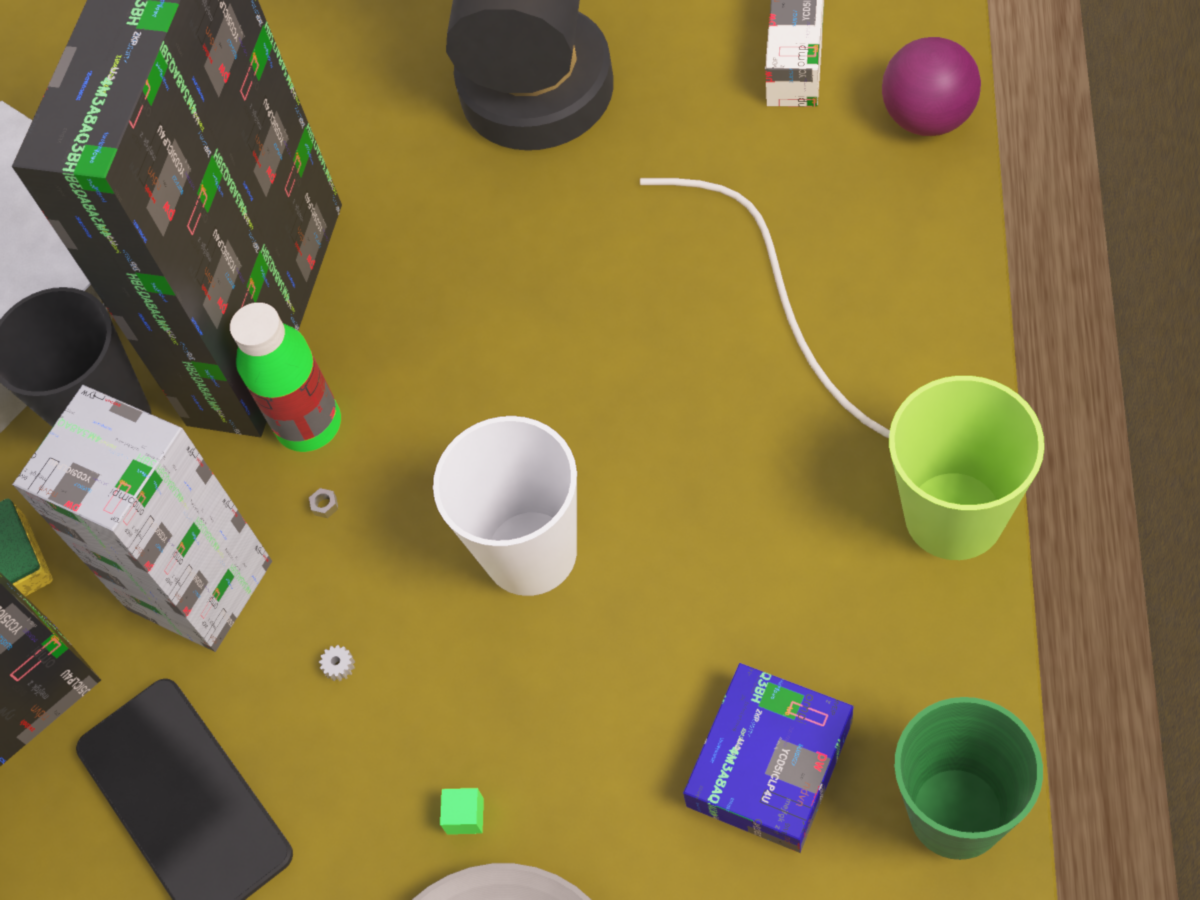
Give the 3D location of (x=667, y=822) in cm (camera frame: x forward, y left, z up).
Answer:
(101.0, -3.9, -21.6)

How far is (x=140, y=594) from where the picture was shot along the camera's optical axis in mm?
1047

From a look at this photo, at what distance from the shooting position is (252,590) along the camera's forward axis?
43.56 inches

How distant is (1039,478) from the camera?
6.525 ft

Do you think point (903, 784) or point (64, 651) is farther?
point (64, 651)

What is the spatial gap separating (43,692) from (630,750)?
357 millimetres

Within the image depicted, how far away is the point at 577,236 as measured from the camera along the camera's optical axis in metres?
1.208

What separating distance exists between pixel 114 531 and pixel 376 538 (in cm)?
21.7

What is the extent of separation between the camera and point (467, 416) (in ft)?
3.777

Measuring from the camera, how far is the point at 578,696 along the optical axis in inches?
41.42

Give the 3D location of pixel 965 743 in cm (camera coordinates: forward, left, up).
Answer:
(97.3, -20.4, -16.4)

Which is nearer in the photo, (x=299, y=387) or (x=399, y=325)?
(x=299, y=387)

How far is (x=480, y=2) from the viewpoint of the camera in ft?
3.723

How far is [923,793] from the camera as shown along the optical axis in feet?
3.273

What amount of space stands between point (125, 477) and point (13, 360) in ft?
0.695

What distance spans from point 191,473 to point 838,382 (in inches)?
16.42

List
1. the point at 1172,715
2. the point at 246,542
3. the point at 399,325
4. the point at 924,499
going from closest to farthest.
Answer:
1. the point at 924,499
2. the point at 246,542
3. the point at 399,325
4. the point at 1172,715
